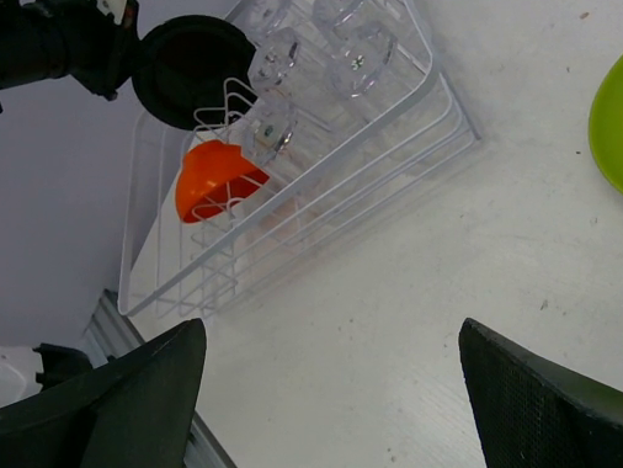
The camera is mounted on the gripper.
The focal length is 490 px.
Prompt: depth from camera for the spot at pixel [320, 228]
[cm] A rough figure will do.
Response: 50

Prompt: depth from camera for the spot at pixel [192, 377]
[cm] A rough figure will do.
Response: 13

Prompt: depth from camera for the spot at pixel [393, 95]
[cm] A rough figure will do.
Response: 36

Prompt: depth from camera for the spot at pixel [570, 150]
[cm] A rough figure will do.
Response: 34

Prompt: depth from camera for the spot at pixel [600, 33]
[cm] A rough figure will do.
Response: 35

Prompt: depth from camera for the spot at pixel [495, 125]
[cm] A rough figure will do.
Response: 39

